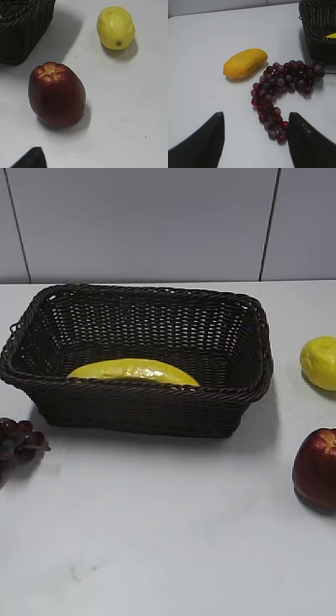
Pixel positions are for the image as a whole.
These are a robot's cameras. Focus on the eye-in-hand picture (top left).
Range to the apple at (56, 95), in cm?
Approximately 36.7 cm
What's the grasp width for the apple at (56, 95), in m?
Approximately 0.072 m
